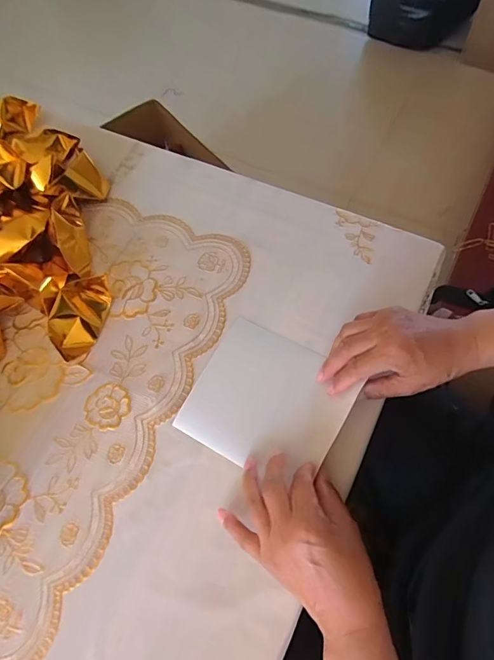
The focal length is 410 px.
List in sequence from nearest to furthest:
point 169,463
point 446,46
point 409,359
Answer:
point 409,359 < point 169,463 < point 446,46

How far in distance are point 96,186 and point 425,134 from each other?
150.3 cm

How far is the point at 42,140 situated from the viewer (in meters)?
0.53

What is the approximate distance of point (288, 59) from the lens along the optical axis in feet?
5.49

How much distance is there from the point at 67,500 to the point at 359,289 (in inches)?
14.60

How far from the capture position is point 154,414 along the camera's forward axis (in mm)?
418

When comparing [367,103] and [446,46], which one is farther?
[367,103]

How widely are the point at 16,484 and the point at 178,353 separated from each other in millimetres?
198

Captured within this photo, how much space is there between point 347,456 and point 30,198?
0.48m

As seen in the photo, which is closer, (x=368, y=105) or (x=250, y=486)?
(x=250, y=486)

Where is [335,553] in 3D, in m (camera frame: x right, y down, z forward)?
(0.065, 0.163, 0.301)

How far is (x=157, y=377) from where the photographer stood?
43.6cm

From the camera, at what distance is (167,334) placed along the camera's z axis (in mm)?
458

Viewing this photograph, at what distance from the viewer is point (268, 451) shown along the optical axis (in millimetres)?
397

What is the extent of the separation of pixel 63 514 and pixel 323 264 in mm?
374

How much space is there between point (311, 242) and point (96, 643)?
1.460 ft

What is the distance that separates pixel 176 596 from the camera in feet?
1.15

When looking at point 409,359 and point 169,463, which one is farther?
point 169,463

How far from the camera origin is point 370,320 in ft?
1.28

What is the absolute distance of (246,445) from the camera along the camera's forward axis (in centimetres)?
40.3

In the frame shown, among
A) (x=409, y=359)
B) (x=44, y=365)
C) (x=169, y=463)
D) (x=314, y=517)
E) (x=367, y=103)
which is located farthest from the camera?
(x=367, y=103)

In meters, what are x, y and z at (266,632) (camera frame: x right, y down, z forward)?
(0.016, 0.244, 0.333)

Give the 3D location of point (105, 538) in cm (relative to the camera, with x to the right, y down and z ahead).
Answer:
(-12.8, 18.8, 37.3)
